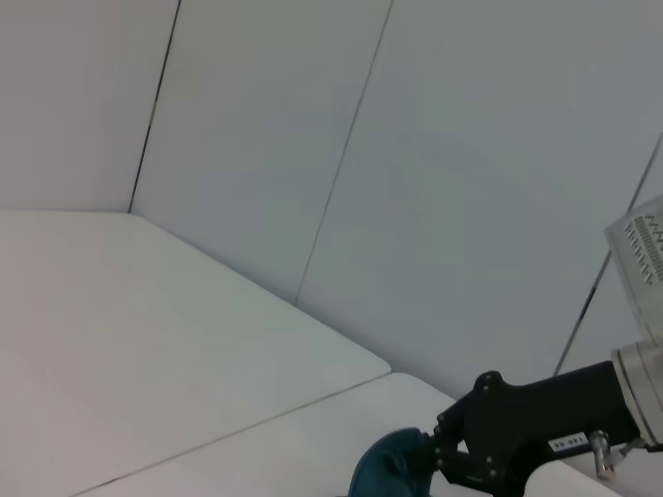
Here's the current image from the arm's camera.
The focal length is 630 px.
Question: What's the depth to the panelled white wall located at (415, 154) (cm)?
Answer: 87.8 cm

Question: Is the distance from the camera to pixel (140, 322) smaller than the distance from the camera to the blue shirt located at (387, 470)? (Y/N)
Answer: N

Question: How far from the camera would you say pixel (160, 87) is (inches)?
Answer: 44.5 in

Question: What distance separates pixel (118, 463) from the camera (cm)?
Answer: 50.4 cm

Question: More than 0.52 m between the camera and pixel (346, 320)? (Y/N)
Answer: Y

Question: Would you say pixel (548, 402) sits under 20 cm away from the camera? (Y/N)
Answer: N

